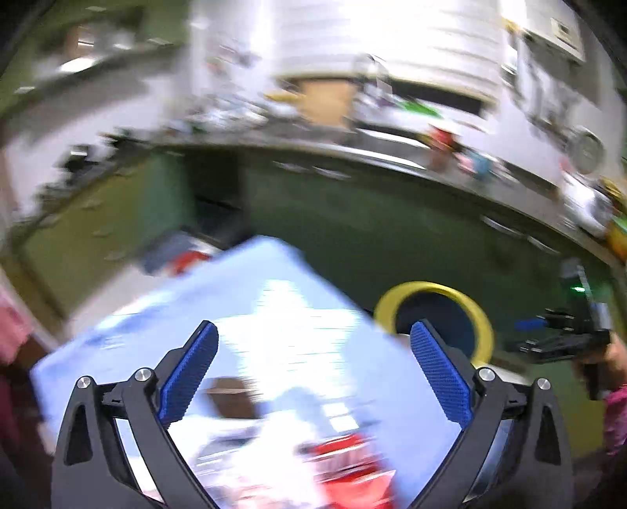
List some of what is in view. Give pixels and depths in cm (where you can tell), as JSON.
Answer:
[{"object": "cloth", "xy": [274, 313], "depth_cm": 40.0}, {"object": "cluttered counter", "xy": [353, 129], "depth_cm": 111.5}, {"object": "red wrapper", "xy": [353, 470]}, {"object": "bin", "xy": [435, 313], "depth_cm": 50.5}]

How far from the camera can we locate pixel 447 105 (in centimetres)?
93.3

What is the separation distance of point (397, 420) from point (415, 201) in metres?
0.68

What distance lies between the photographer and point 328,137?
3.408 ft

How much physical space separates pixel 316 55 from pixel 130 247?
1.89 meters

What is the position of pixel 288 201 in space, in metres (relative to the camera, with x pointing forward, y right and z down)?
(1.067, -0.103, -0.264)

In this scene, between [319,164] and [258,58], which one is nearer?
[319,164]

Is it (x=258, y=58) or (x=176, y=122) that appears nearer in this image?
(x=258, y=58)

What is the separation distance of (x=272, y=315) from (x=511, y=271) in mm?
830

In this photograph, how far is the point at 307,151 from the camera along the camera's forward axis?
866 mm

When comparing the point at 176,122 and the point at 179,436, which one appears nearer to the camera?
the point at 179,436

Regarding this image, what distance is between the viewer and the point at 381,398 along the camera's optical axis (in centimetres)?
28.4

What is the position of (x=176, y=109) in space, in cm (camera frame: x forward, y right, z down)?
(172.3, -129.8, -144.9)

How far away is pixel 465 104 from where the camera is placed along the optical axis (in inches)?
34.21

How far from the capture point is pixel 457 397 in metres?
0.06

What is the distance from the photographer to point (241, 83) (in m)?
1.41

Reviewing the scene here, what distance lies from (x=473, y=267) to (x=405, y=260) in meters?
0.28

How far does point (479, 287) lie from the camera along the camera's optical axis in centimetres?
76.7
